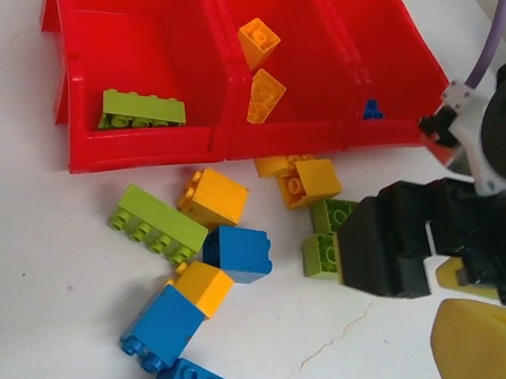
<question>Taking min over x of the image's centre point and the blue brick at pixel (160, 334), which would be picked, the centre or the object?
[1] the object [2] the centre</question>
<answer>1</answer>
<question>To centre the blue brick at pixel (160, 334) in a zoomed-in view, which direction should the image itself be dragged, left or right?
[1] left [2] right</question>
<answer>2</answer>
<question>Suppose you trimmed away the left half of the picture. Would most of the lime green lego at pixel (170, 233) remain?
[1] no [2] yes</question>
<answer>1</answer>
